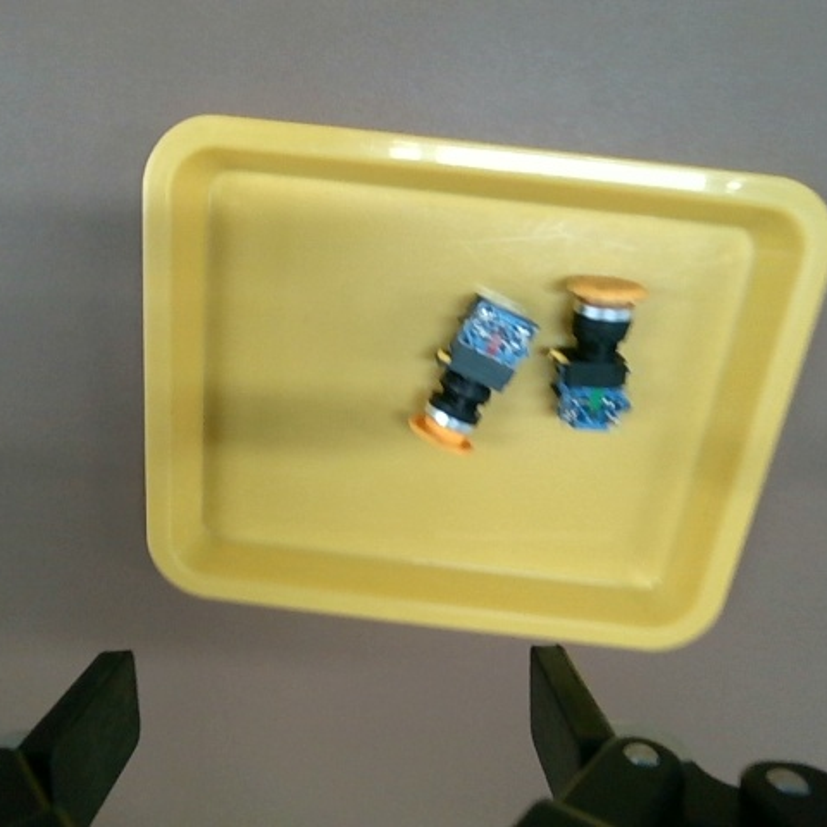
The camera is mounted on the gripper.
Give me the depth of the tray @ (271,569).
39.8 centimetres
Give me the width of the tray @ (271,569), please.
33.1 centimetres
